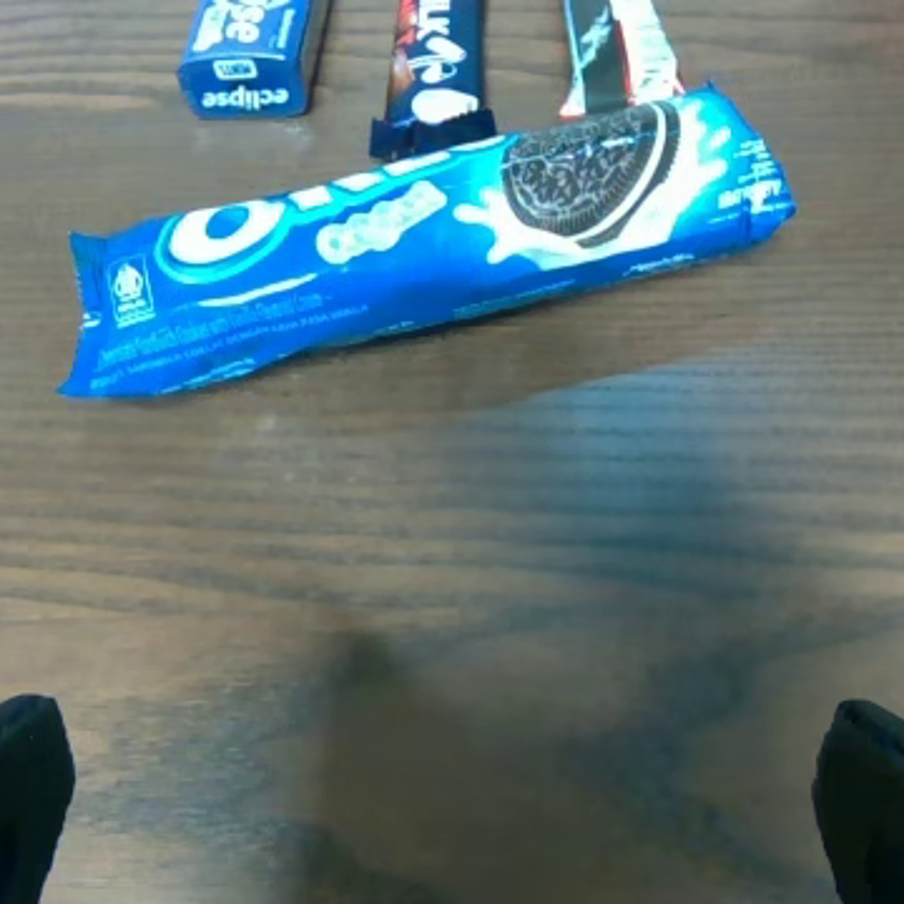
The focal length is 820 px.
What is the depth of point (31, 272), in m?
0.246
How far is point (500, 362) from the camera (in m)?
0.218
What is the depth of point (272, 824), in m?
0.169
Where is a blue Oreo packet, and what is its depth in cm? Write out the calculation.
Position in the image: (493, 224)
Endpoints: (83, 322), (773, 162)
Size in pixels = √((773 - 83)² + (322 - 162)²) = 708 px
Real size ≈ 17.0 cm
Depth = focal length · real size / size in pixels = 820 · 17.0 / 708 = 19.7 cm
